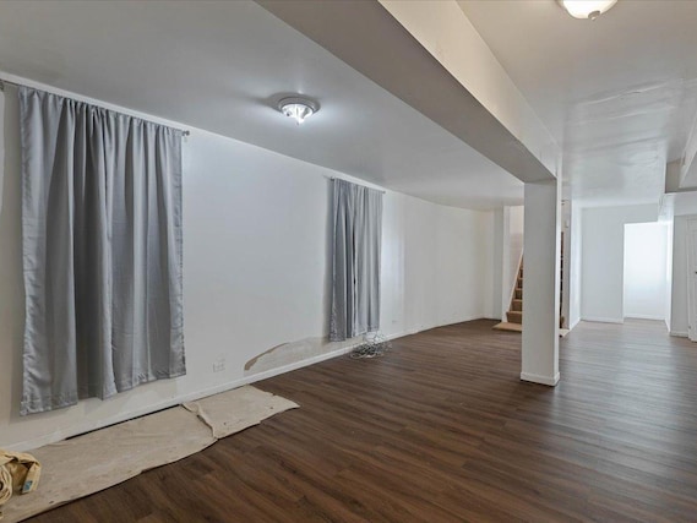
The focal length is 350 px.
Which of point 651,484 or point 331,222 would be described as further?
point 331,222

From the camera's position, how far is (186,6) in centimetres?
167

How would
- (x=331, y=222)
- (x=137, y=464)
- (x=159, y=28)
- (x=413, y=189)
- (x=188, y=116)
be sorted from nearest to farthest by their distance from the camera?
(x=159, y=28)
(x=137, y=464)
(x=188, y=116)
(x=331, y=222)
(x=413, y=189)

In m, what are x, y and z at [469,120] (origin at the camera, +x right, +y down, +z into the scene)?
(0.72, -0.84, 2.06)

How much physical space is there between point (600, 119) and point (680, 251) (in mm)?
5329

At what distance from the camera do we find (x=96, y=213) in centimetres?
271

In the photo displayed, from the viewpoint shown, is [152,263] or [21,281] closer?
[21,281]

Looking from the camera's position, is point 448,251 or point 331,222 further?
point 448,251

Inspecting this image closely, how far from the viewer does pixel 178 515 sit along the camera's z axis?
189cm

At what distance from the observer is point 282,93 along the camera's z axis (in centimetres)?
250

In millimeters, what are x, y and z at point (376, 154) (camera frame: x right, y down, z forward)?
(323, -1189, 3914)

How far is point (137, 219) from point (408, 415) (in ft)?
9.10

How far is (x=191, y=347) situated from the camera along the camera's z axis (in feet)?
11.0

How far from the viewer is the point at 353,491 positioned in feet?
6.66

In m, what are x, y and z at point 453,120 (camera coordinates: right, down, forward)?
(0.63, -0.83, 2.06)

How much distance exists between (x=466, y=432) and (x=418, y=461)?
0.57m

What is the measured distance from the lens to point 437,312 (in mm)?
7119

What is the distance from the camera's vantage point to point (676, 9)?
5.13 feet

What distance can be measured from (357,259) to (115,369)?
3084 mm

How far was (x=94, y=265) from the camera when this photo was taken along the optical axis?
2705 mm

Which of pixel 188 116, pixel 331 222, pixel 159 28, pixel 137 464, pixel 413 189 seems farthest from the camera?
pixel 413 189

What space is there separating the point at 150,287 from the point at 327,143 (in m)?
2.12

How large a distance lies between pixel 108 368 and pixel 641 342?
23.7 feet
